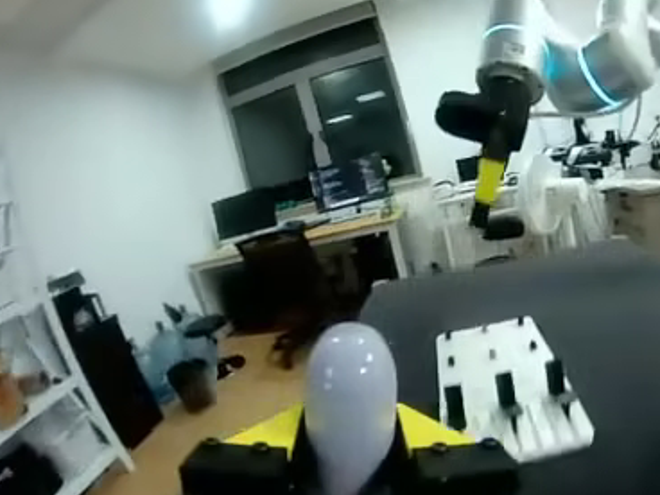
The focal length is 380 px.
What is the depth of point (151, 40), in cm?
212.3
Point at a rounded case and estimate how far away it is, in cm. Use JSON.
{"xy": [352, 399], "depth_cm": 8.8}
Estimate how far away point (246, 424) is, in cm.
175.6
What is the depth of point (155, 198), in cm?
254.7
